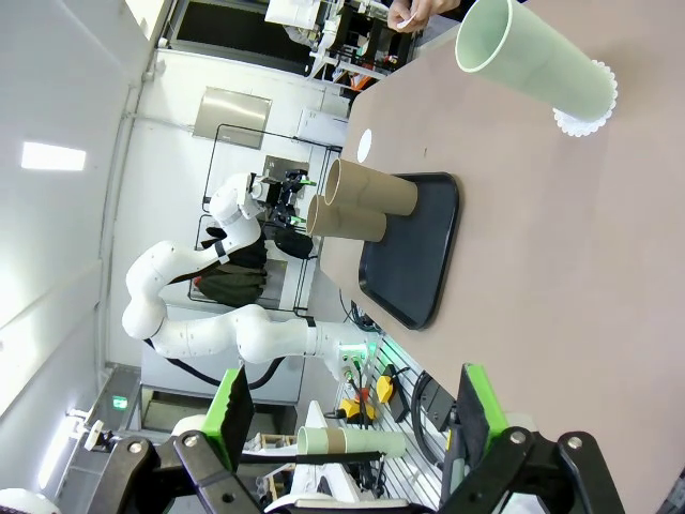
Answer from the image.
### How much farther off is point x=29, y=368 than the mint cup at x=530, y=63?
Something like 183 cm.

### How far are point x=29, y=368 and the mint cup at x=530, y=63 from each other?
Around 324 cm.

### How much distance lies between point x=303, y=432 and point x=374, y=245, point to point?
About 45 cm, straight-line.

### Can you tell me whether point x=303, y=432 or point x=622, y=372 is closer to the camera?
Point x=622, y=372 is in front.

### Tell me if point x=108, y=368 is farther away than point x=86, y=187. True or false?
true

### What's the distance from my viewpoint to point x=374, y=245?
87 cm, roughly.

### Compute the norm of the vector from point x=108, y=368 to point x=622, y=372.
533 cm

